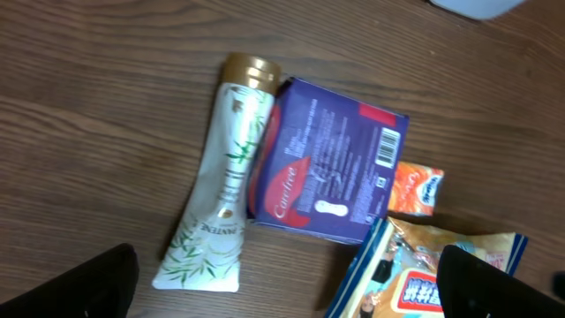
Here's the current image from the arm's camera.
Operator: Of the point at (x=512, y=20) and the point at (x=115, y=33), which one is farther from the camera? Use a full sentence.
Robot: Depth comparison of the point at (x=115, y=33) and the point at (x=512, y=20): the farther is the point at (x=512, y=20).
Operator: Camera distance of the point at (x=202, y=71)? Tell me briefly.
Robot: From the lens, the point at (x=202, y=71) is about 10.3in away.
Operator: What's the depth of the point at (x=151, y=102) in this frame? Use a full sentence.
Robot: The camera sees the point at (x=151, y=102) at a depth of 10.0in.
